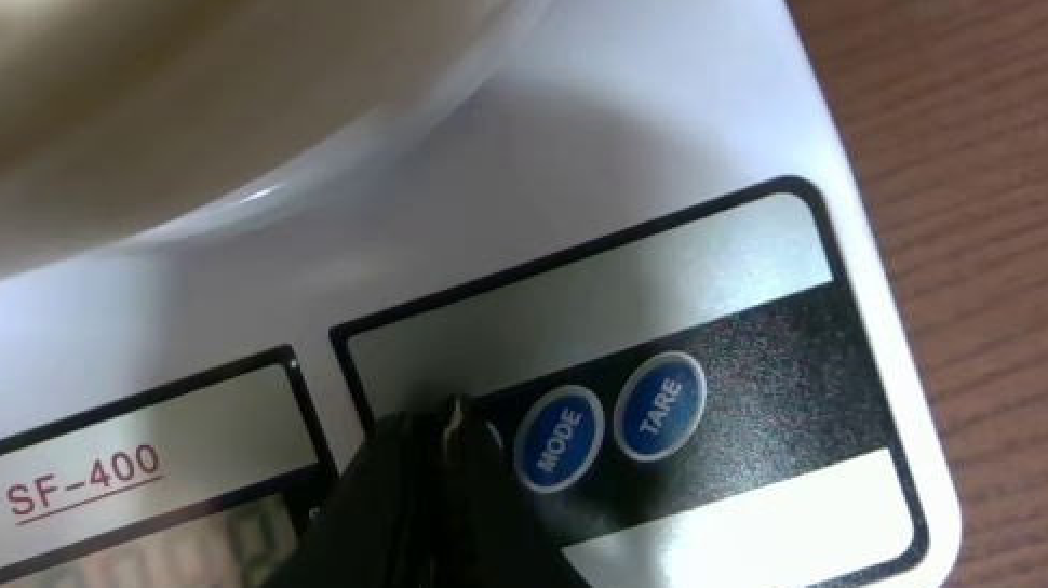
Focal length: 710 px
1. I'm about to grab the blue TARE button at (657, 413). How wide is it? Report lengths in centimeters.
1.1 centimetres.
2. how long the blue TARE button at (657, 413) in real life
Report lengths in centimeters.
1.6 centimetres.
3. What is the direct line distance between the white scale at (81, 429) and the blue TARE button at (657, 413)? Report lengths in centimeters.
7.8 centimetres.
